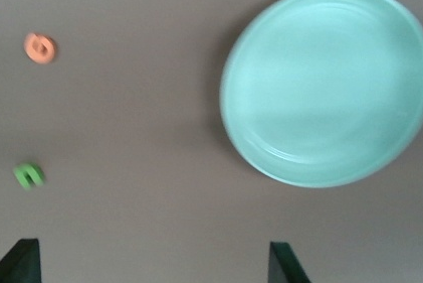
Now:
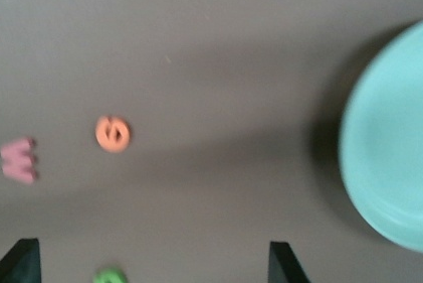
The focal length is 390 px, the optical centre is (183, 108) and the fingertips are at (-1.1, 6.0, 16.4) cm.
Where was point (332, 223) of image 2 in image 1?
[216, 152]
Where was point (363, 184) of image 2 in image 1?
[241, 127]
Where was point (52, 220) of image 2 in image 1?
out of view
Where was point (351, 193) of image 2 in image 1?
[231, 135]
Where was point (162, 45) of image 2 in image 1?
out of view
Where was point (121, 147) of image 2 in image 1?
[47, 60]
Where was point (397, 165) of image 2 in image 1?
[273, 113]
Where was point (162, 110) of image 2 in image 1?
[84, 34]
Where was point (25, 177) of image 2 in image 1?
out of view
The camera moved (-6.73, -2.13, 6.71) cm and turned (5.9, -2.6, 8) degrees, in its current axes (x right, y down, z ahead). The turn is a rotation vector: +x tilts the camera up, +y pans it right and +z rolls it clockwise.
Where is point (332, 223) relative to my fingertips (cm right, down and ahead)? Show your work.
In image 1: (216, 152)
Lens distortion: small
Corrected for the turn = (216, 152) rotated by (-5.9, 2.6, -8) degrees = (243, 187)
Parallax in x = 243 - 332 = -89 px
Pixels from centre = 243 - 183 = 60 px
Depth = (focal length * move right - pixels from centre * move ahead) / parallax = (390 * (-6.73) - 60 * 6.71) / (-89) = (-2624.7 - 402.6) / (-89) = -3027.3 / (-89) = 34.0 cm
Right of the camera = (x - centre x) * depth / focal length = (332 - 183) * 34.0 / 390 = 13.0 cm
Down from the camera = (y - centre y) * depth / focal length = (223 - 108) * 34.0 / 390 = 10.0 cm
Offset = (right, down, depth) - fingertips = (13.0, 10.0, 34.0) - (-1.1, 6.0, 16.4) = (14.1, 4.0, 17.6) cm
Between the fingers? no
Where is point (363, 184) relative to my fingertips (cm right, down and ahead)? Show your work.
In image 1: (241, 127)
Lens distortion: small
Corrected for the turn = (241, 127) rotated by (-5.9, 2.6, -8) degrees = (265, 158)
Parallax in x = 265 - 363 = -98 px
Pixels from centre = 265 - 183 = 82 px
Depth = (focal length * move right - pixels from centre * move ahead) / parallax = (390 * (-6.73) - 82 * 6.71) / (-98) = (-2624.7 - 550.22) / (-98) = -3174.92 / (-98) = 32.4 cm
Right of the camera = (x - centre x) * depth / focal length = (363 - 183) * 32.4 / 390 = 15.0 cm
Down from the camera = (y - centre y) * depth / focal length = (184 - 108) * 32.4 / 390 = 6.3 cm
Offset = (right, down, depth) - fingertips = (15.0, 6.3, 32.4) - (-1.1, 6.0, 16.4) = (16.1, 0.3, 16.0) cm
Between the fingers? no
